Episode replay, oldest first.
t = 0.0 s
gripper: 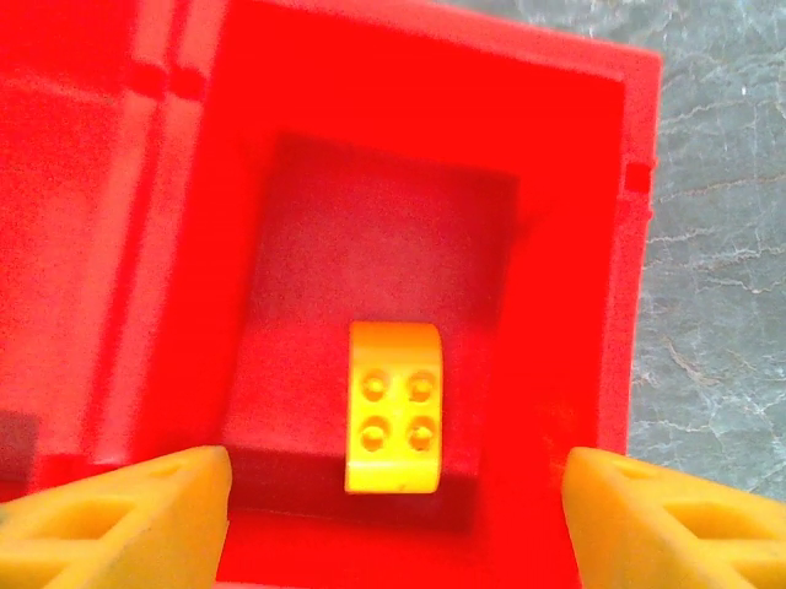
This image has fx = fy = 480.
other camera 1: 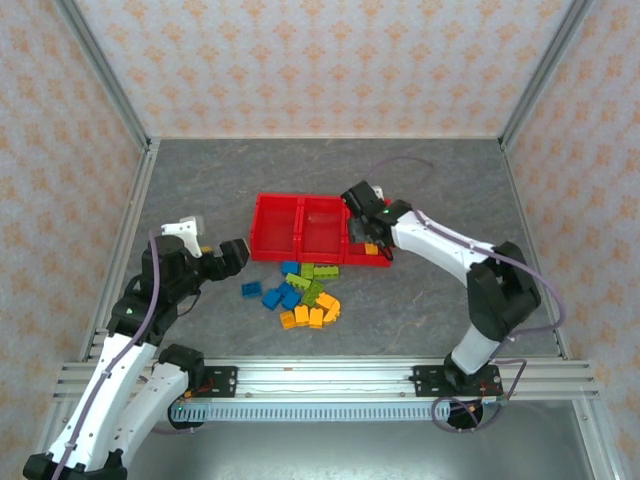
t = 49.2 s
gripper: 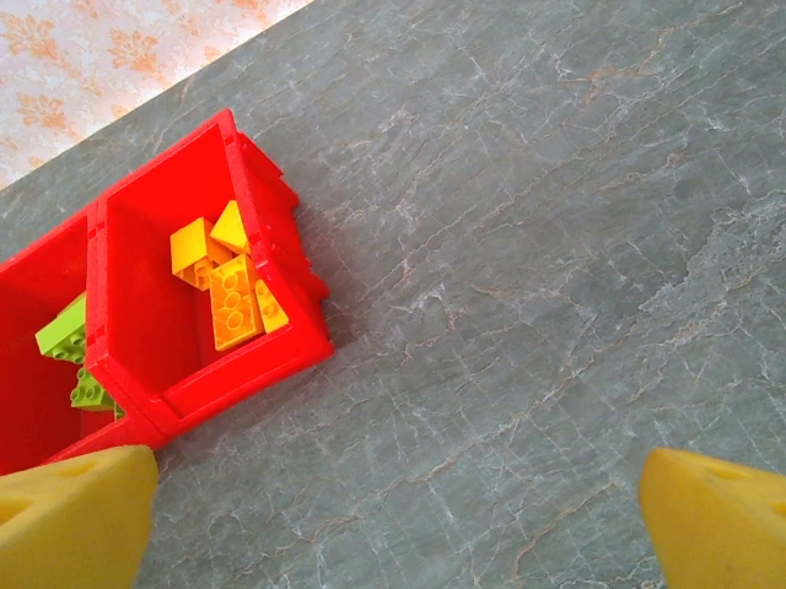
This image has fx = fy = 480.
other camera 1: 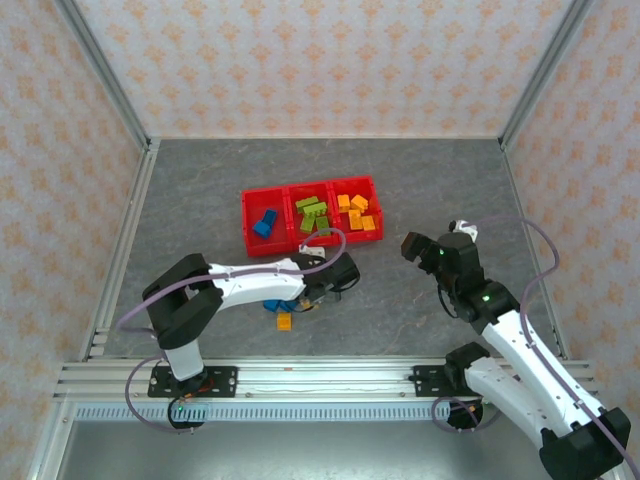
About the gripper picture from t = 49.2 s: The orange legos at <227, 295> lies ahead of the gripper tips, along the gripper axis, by 23cm.
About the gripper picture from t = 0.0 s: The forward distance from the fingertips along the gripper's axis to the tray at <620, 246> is 4cm.
